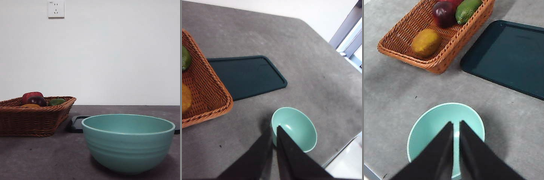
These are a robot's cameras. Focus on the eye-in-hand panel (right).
end effector lateral offset to the green fruit at column 467, row 9: right 0.03 m
the dark tray at column 539, row 64 forward separation from the jaw tips along the tool axis: 0.31 m
Camera frame vertical offset sign from the tool axis for the green fruit at column 467, row 9: up
